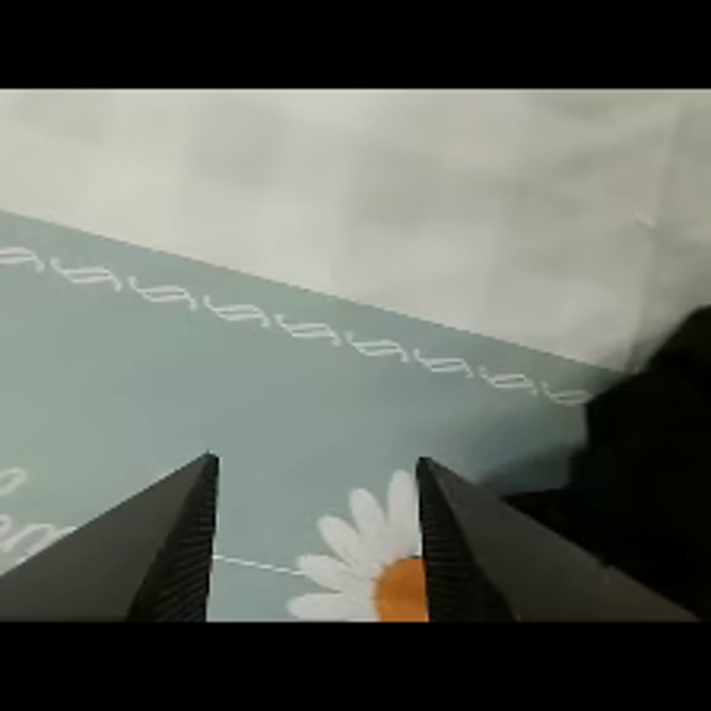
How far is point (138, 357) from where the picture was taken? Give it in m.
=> 0.352 meters or so.
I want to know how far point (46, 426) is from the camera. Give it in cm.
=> It's 34.5 centimeters away.
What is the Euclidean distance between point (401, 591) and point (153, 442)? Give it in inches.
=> Roughly 5.5 inches in a straight line.
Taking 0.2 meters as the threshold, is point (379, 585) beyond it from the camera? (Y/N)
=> Y
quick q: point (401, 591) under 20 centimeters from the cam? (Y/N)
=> N
